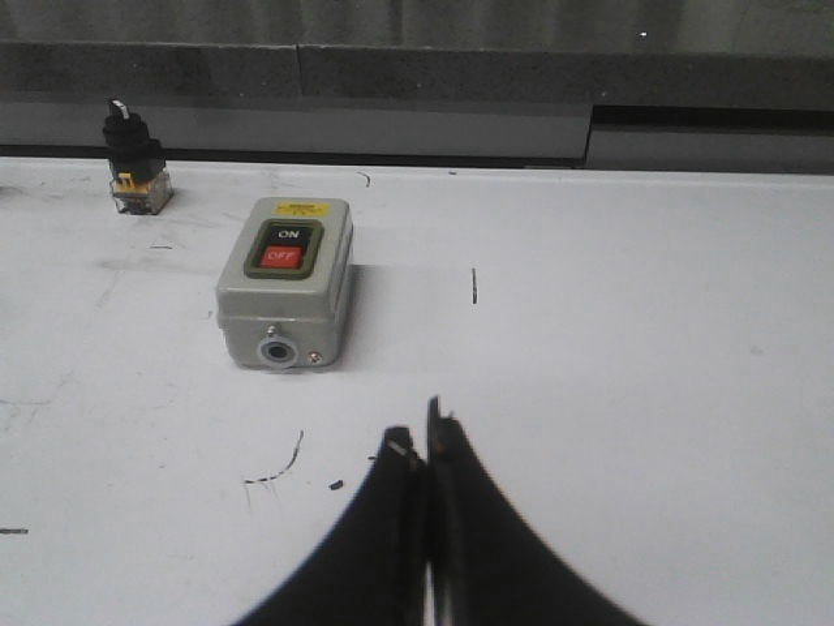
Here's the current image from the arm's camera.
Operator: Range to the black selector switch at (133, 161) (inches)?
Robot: 17.2 in
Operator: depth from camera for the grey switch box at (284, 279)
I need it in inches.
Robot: 12.2 in
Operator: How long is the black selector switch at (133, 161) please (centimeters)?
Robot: 7.1 cm
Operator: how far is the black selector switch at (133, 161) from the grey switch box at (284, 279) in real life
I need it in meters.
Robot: 0.198 m
